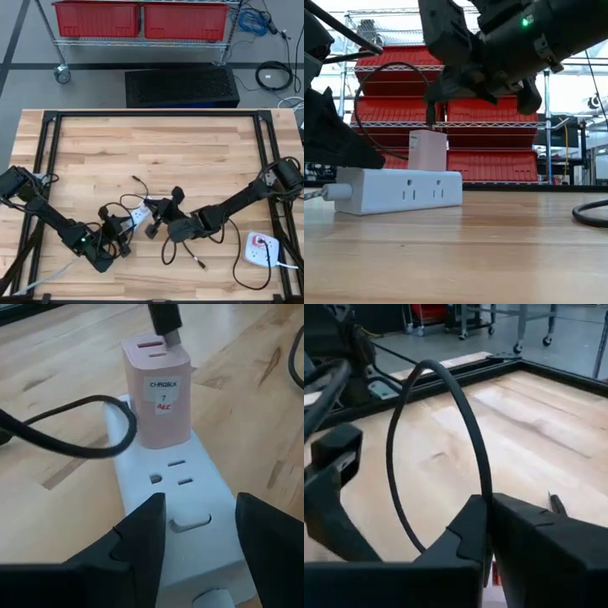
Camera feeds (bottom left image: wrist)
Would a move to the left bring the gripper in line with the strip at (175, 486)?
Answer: yep
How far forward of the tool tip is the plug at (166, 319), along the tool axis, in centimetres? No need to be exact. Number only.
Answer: 3
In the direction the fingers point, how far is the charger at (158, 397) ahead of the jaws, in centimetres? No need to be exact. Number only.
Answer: 3
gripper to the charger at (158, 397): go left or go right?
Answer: left
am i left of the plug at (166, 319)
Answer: nope
